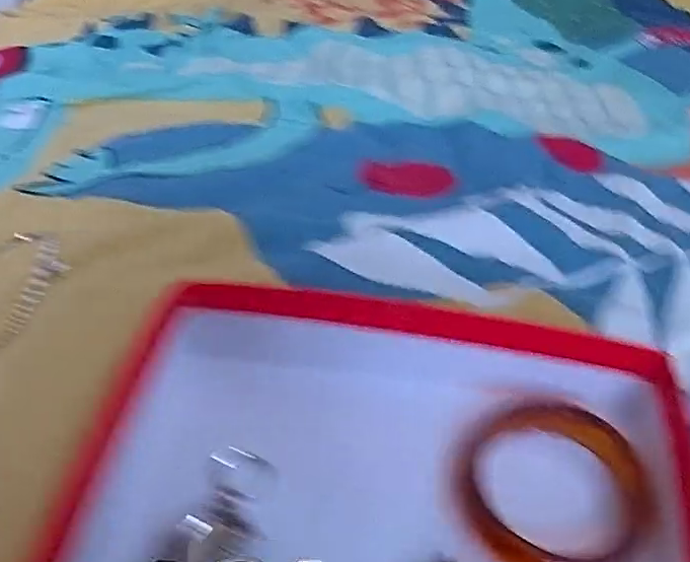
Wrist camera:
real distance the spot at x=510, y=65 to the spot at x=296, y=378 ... 50.5cm.
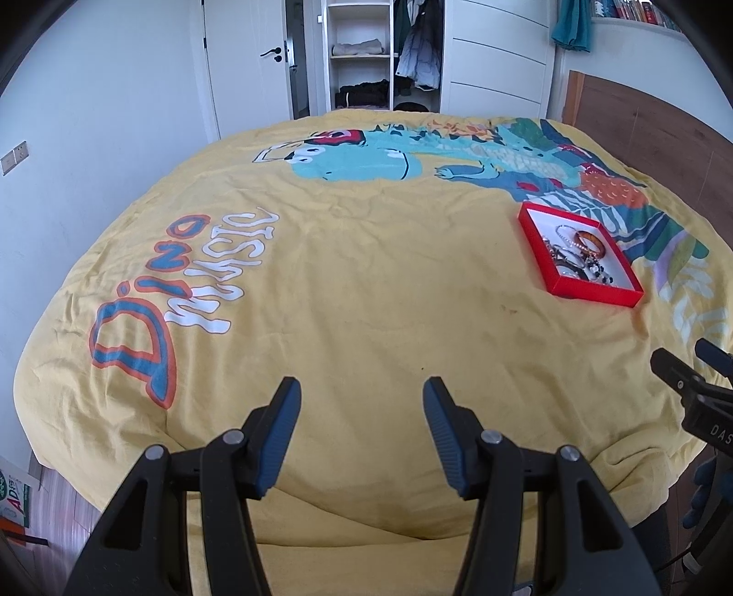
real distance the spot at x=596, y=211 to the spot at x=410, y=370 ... 67.6cm.
